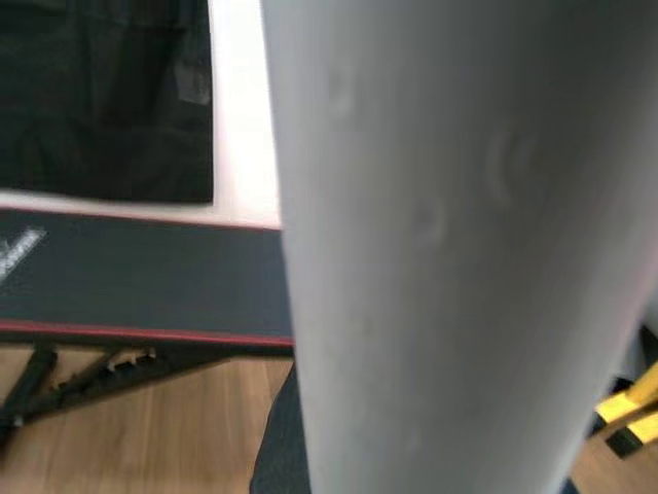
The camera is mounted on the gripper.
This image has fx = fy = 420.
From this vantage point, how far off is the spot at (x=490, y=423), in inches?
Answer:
The camera is 2.8 inches from the spot at (x=490, y=423).
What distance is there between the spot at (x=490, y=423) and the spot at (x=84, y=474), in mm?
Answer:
It comes to 929 millimeters.
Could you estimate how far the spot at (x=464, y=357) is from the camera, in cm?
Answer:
Somewhere near 6.7 centimeters.
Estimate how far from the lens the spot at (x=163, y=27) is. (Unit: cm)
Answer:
Approximately 76.8 centimeters.
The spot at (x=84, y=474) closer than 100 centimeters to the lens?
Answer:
yes
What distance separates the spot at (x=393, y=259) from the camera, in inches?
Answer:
2.6 inches.
